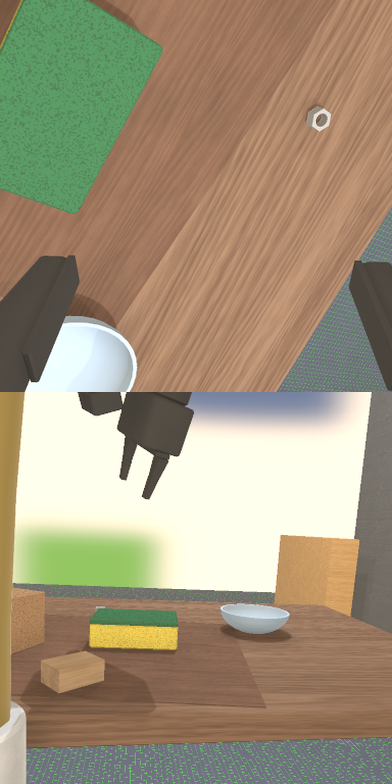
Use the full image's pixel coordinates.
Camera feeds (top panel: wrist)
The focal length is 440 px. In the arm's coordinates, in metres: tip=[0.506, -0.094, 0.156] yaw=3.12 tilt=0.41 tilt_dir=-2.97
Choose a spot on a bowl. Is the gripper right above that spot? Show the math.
Bowl: pixel (87, 359)
Where the gripper would land: (97, 104)
Error right in the image ≈ -0.023 m
Error up in the image ≈ -0.218 m
Image right, in the arm's axes = (cos(yaw), sin(yaw)) = (cos(3.12), sin(3.12)) = (-1.000, 0.022)
Image up, in the arm's axes = (-sin(yaw), cos(yaw)) = (-0.022, -1.000)
Move = error right * image right + error up * image up = -0.023 * (-1.000, 0.022) + (-0.218) * (-0.022, -1.000) = (0.028, 0.217) m
Goal = tip + move = (0.506, -0.094) + (0.028, 0.217) = (0.534, 0.123) m
Length of the move = sqrt(0.028^2 + 0.217^2) = 0.219 m
Lined up (within 0.02 m)? 0.219 >= 0.02, so no
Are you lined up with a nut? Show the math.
Nut: pixel (322, 122)
Where the gripper would land: (97, 104)
Error right in the image ≈ 0.180 m
Error up in the image ≈ -0.037 m
Image right, in the arm's axes = (cos(yaw), sin(yaw)) = (cos(3.12), sin(3.12)) = (-1.000, 0.022)
Image up, in the arm's axes = (-sin(yaw), cos(yaw)) = (-0.022, -1.000)
Move = error right * image right + error up * image up = 0.180 * (-1.000, 0.022) + (-0.037) * (-0.022, -1.000) = (-0.179, 0.041) m
Goal = tip + move = (0.506, -0.094) + (-0.179, 0.041) = (0.327, -0.053) m
Length of the move = sqrt((-0.179)^2 + 0.041^2) = 0.184 m
Lined up (within 0.02 m)? 0.184 >= 0.02, so no
